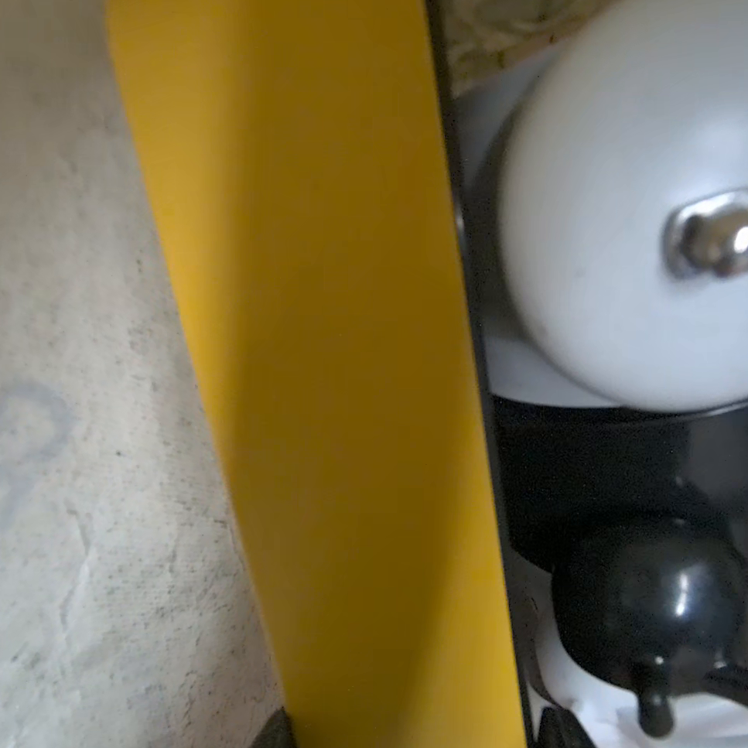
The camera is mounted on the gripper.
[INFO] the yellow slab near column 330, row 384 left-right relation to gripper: Left
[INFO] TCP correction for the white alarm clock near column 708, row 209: Right: 3.1 centimeters; up: 8.2 centimeters
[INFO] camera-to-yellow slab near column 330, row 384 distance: 7.1 centimeters
